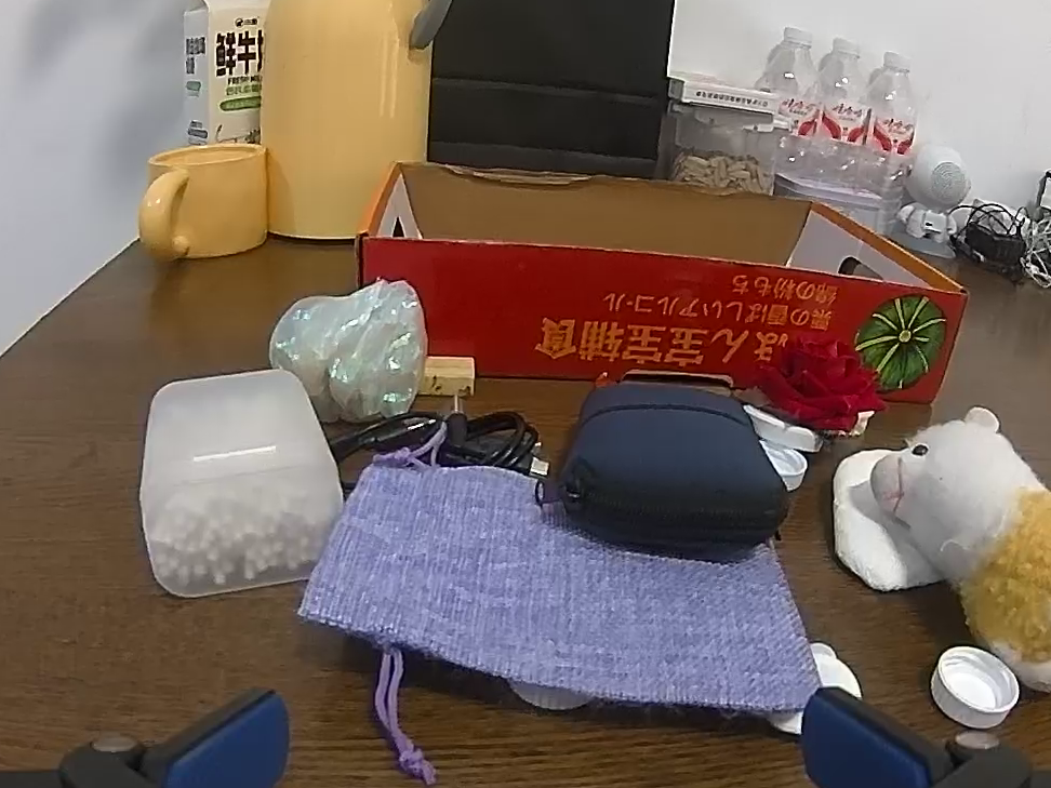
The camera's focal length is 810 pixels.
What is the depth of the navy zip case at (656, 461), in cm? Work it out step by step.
Actual size ≈ 7.1 cm
Edges: (565, 448), (783, 480)
Apparent size = √((783 - 565)² + (480 - 448)²) = 220 px
Depth = focal length × actual size / apparent size = 810 × 7.1 / 220 = 26.1 cm
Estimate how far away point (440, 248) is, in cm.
35.8
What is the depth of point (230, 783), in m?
0.112
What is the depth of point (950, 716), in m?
0.225
